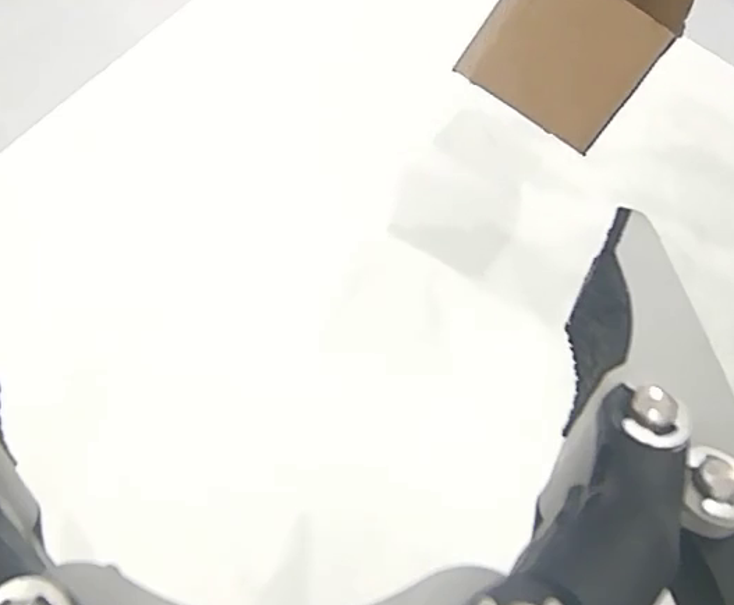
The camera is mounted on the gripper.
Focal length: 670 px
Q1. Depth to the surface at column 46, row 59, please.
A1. Around 47.3 inches.

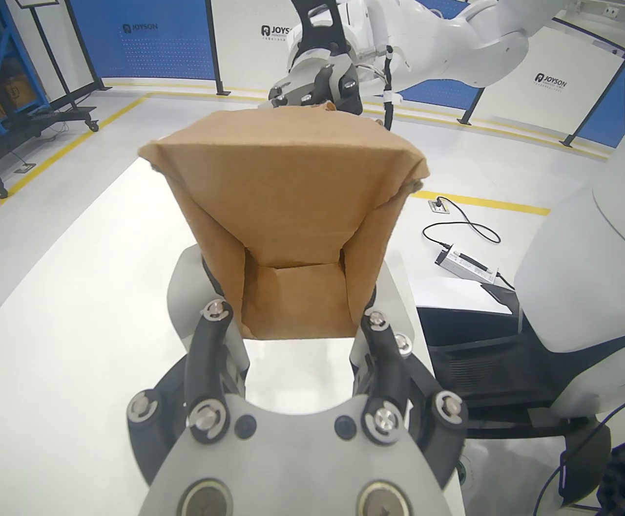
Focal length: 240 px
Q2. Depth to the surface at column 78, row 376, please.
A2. Around 9.9 inches.

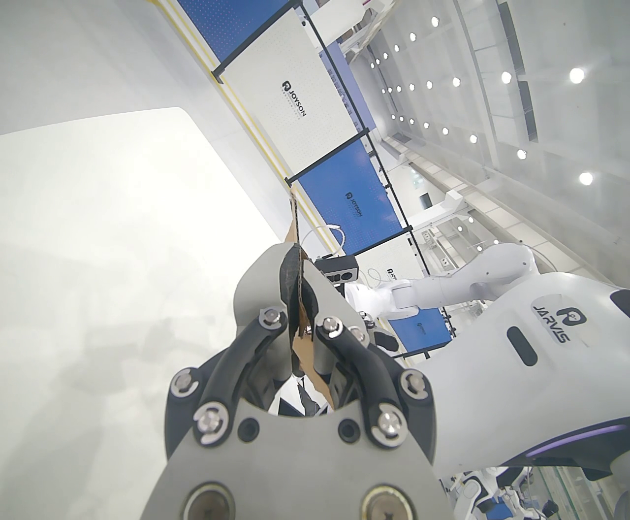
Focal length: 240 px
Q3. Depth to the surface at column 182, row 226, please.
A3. Around 17.7 inches.

